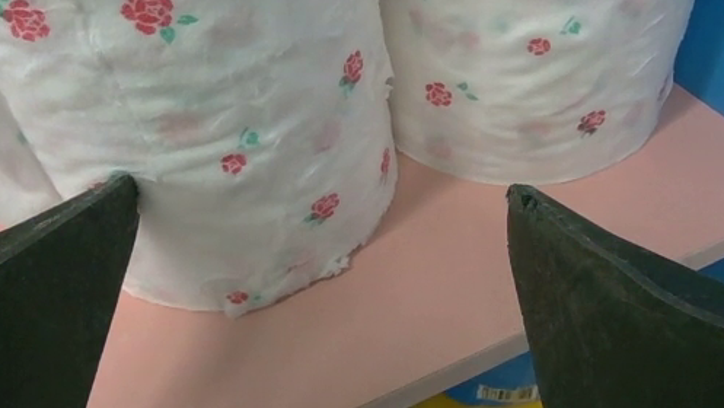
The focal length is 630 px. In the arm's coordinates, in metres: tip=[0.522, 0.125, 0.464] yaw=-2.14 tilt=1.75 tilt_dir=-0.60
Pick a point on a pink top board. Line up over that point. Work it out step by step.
Pink top board: pixel (469, 265)
Spot straight below the gripper: (316, 195)
Gap right in the picture ≈ 0.038 m
Gap up in the picture ≈ 0.013 m (measured parallel to the ground, though from here the point appears below the landing spot)
Picture right, in the arm's axes = (cos(yaw), sin(yaw)) = (cos(-2.14), sin(-2.14)) = (-0.539, -0.842)
Picture up, in the arm's axes = (-sin(yaw), cos(yaw)) = (0.842, -0.539)
Move = gap right × picture right + gap up × picture up = 0.038 × (-0.539, -0.842) + 0.013 × (0.842, -0.539) = (-0.010, -0.039) m
New position = tip + move = (0.522, 0.125) + (-0.010, -0.039) = (0.512, 0.086) m
Distance to move = √((-0.010)² + (-0.039)²) = 0.040 m
Lined up to begin with (within 0.02 m)? 0.040 ≥ 0.02, so no
